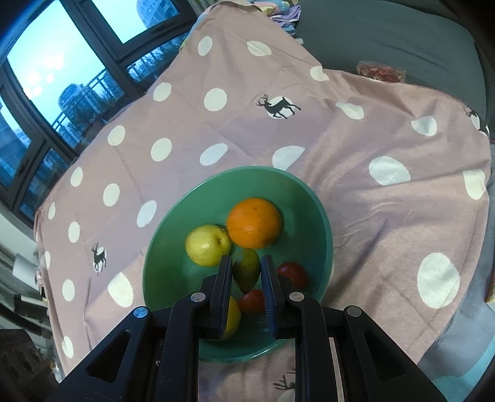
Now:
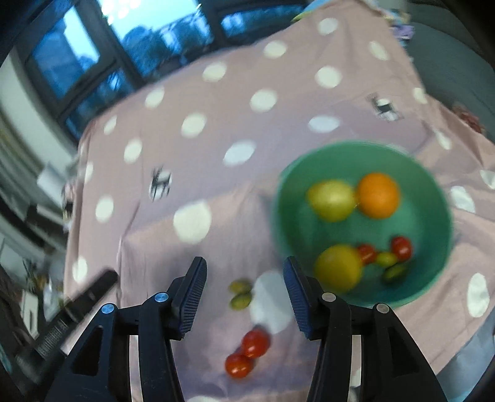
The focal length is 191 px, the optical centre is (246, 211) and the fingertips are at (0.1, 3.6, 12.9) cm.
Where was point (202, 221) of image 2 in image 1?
[126, 287]
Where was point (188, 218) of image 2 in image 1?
[117, 286]
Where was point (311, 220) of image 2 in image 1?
[197, 268]
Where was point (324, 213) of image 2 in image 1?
[200, 262]
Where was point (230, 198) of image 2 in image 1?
[137, 263]
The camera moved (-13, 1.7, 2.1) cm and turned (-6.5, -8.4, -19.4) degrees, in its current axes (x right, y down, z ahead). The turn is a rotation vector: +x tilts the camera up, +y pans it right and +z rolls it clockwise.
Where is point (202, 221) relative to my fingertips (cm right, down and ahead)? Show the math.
Same point in image 1: (126, 287)
Lens distortion: too large to triangulate
Depth ≈ 29.1 cm
Right of the camera = (x − centre x) × depth ÷ focal length = (202 − 246) × 29.1 ÷ 191 = -6.7 cm
Down from the camera = (y − centre y) × depth ÷ focal length = (221 − 211) × 29.1 ÷ 191 = 1.5 cm
Offset = (right, down, depth) − fingertips = (-6.7, 1.5, 29.1) − (0.1, 3.6, 12.9) = (-6.8, -2.1, 16.2) cm
Between the fingers? no
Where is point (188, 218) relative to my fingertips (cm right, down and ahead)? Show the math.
Same point in image 1: (117, 286)
Lens distortion: too large to triangulate
Depth ≈ 29.6 cm
Right of the camera ≈ -9.3 cm
Down from the camera ≈ 1.1 cm
Offset = (right, down, depth) − fingertips = (-9.3, 1.1, 29.6) − (0.1, 3.6, 12.9) = (-9.4, -2.5, 16.7) cm
Between the fingers? no
